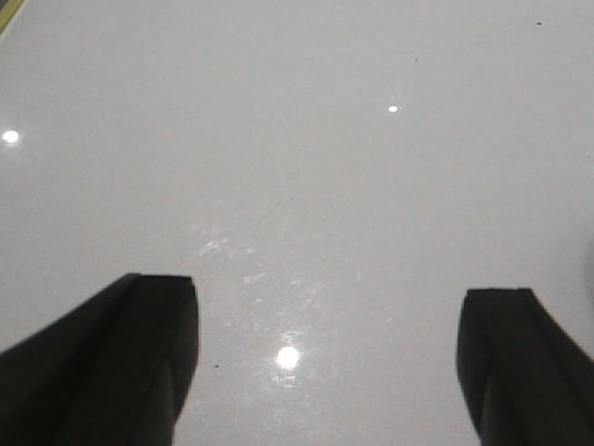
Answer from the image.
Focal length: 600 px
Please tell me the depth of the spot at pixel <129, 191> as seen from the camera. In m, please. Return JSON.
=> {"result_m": 0.533}
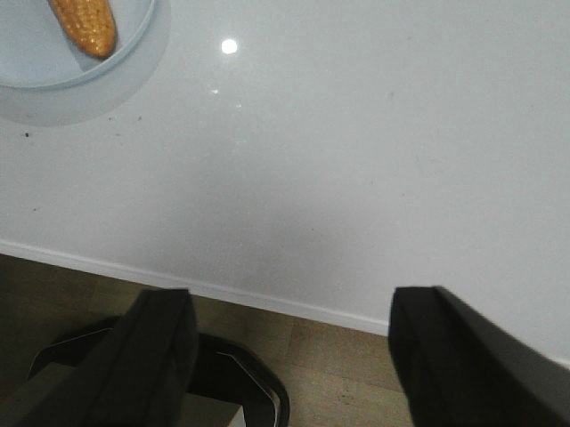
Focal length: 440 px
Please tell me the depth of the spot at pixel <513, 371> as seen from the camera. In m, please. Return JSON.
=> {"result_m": 0.074}
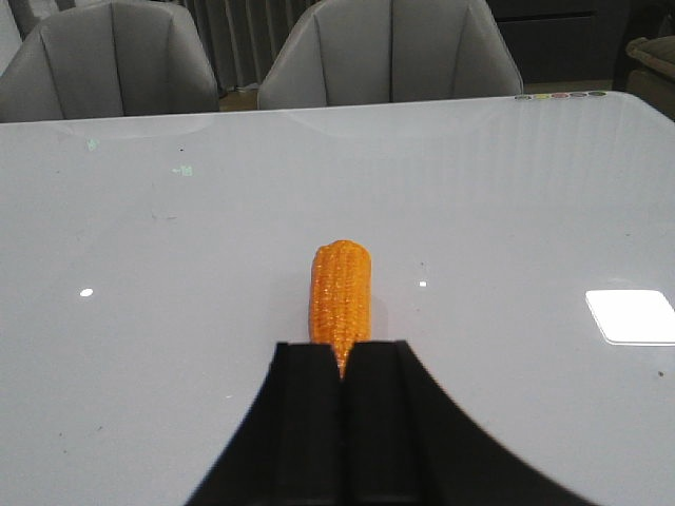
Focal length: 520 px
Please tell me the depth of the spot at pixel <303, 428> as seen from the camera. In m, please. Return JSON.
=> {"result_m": 0.083}
